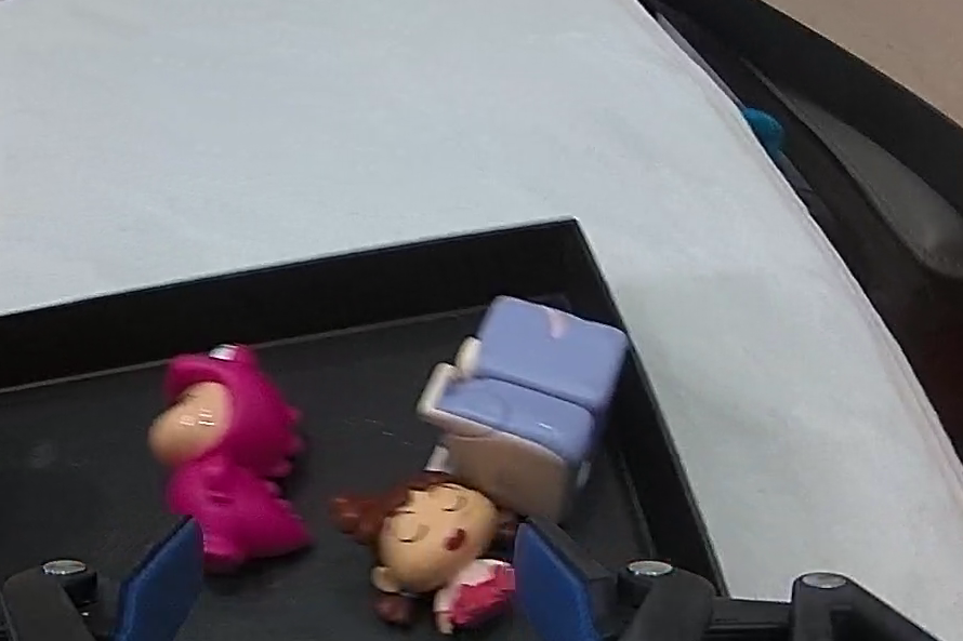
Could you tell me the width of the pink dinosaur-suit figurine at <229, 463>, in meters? 0.038
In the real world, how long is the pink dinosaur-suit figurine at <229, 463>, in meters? 0.058
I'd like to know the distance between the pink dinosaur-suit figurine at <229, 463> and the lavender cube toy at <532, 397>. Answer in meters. 0.080
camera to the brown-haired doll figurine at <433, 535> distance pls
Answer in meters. 0.187
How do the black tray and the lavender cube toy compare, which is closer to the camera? lavender cube toy
